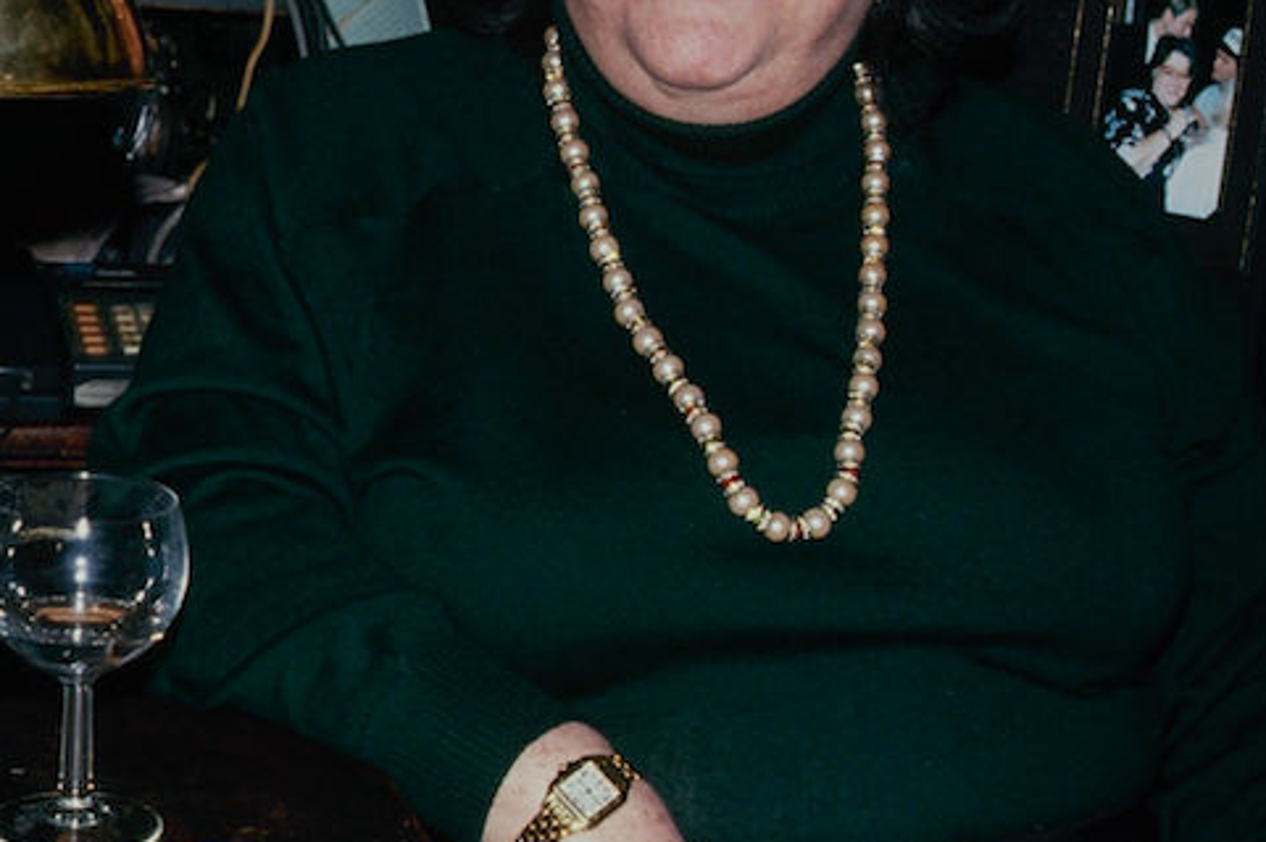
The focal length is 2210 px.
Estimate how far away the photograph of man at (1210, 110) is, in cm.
239.6
